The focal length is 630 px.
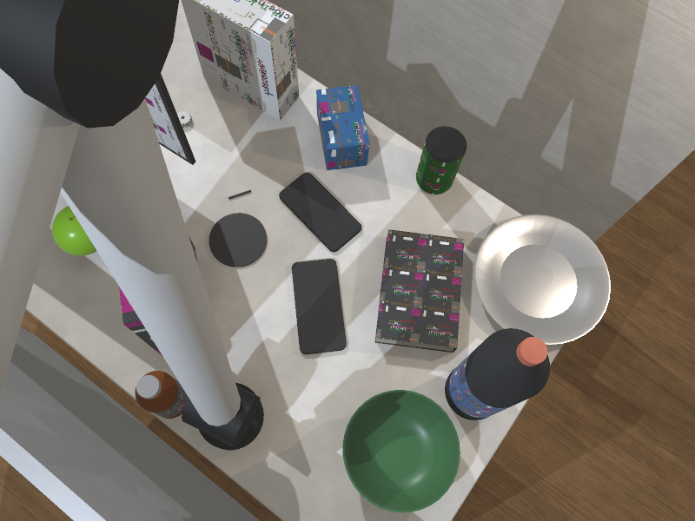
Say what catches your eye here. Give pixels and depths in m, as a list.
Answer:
- bottle [161, 394]: 0.862 m
- box [342, 128]: 1.058 m
- coaster [237, 240]: 1.060 m
- phone [320, 212]: 1.077 m

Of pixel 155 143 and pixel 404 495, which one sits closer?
pixel 155 143

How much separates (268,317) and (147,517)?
1.120 ft

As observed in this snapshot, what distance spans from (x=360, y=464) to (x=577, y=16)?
0.820m

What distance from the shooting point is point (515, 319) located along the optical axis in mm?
1021

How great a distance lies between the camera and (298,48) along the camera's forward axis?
1734 mm

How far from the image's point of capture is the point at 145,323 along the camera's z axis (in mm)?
494

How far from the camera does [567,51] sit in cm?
115.3

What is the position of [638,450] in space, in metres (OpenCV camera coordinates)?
(0.799, 0.520, 1.740)

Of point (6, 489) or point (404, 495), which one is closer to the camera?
point (404, 495)

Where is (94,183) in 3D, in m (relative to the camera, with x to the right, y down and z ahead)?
(-0.121, -0.037, 0.303)

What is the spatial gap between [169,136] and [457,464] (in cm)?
64.1

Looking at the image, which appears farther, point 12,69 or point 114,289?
point 114,289

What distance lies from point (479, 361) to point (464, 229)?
36.2cm

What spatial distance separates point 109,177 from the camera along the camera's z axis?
0.989 ft

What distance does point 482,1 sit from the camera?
3.891 ft

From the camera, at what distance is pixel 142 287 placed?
1.363ft

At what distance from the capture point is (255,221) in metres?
1.072
